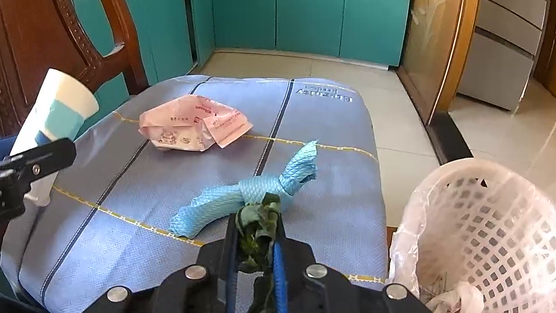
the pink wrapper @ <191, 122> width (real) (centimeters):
7
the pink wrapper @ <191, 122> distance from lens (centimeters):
30
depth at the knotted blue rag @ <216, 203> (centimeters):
22
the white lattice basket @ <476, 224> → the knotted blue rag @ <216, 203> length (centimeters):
31
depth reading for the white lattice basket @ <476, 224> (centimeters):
23
